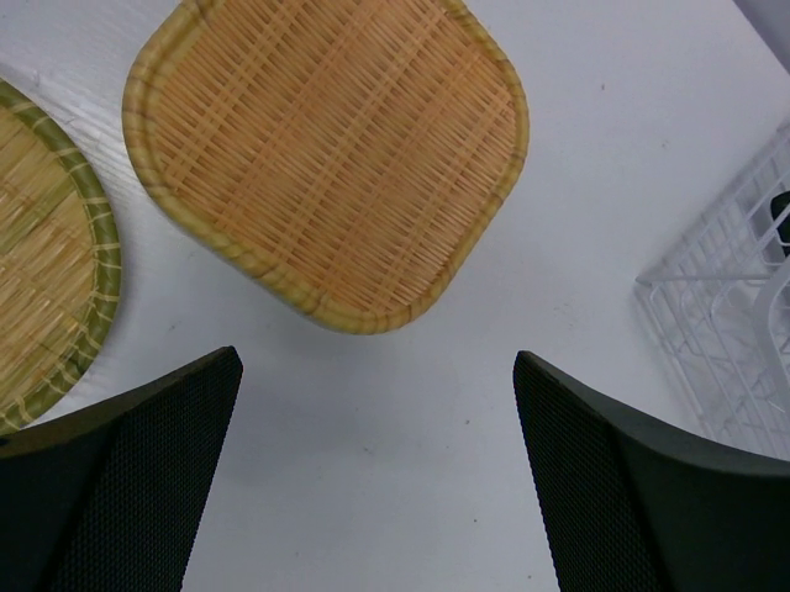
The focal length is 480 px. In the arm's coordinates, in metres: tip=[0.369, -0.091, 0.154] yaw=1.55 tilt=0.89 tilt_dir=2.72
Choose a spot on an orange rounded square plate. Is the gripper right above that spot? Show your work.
Orange rounded square plate: at (327, 148)
Going straight down, the gripper lands at: (278, 310)
Error right in the image ≈ 0.026 m
Error up in the image ≈ 0.092 m
Image right, in the arm's axes = (cos(yaw), sin(yaw)) = (cos(1.55), sin(1.55)) = (0.021, 1.000)
Image up, in the arm's axes = (-sin(yaw), cos(yaw)) = (-1.000, 0.021)
Move = error right × image right + error up × image up = 0.026 × (0.021, 1.000) + 0.092 × (-1.000, 0.021) = (-0.091, 0.028) m
New position = tip + move = (0.369, -0.091) + (-0.091, 0.028) = (0.278, -0.063) m
Length of the move = √((-0.091)² + 0.028²) = 0.095 m
Lined up (within 0.02 m)? 0.095 ≥ 0.02, so no
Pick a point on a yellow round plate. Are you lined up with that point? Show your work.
Yellow round plate: at (43, 271)
Going straight down, the gripper lands at: (278, 310)
Error right in the image ≈ -0.109 m
Error up in the image ≈ 0.023 m
Image right, in the arm's axes = (cos(yaw), sin(yaw)) = (cos(1.55), sin(1.55)) = (0.021, 1.000)
Image up, in the arm's axes = (-sin(yaw), cos(yaw)) = (-1.000, 0.021)
Move = error right × image right + error up × image up = -0.109 × (0.021, 1.000) + 0.023 × (-1.000, 0.021) = (-0.025, -0.109) m
New position = tip + move = (0.369, -0.091) + (-0.025, -0.109) = (0.344, -0.200) m
Length of the move = √((-0.025)² + (-0.109)²) = 0.112 m
Lined up (within 0.02 m)? 0.112 ≥ 0.02, so no
